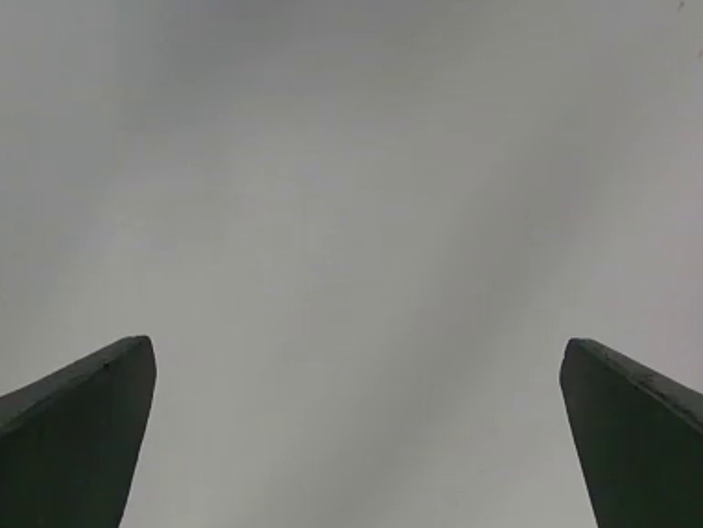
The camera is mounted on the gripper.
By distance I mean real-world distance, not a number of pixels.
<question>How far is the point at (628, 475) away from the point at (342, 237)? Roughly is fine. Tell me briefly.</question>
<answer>About 0.15 meters apart.</answer>
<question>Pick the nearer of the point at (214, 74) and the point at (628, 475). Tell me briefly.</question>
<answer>The point at (628, 475), by the look of it.</answer>
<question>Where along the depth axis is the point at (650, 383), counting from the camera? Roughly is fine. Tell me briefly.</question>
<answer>About 0.11 meters.</answer>
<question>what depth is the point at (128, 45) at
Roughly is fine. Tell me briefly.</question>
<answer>Maybe 0.21 meters.</answer>
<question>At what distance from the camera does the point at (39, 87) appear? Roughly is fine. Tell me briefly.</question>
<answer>0.21 meters or so.</answer>
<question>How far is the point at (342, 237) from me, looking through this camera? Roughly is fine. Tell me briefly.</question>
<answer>It's about 0.25 meters away.</answer>
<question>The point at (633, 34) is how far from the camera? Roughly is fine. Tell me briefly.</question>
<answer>0.23 meters or so.</answer>
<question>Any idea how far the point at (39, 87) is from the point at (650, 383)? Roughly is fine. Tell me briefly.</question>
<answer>It comes to 0.18 meters.</answer>
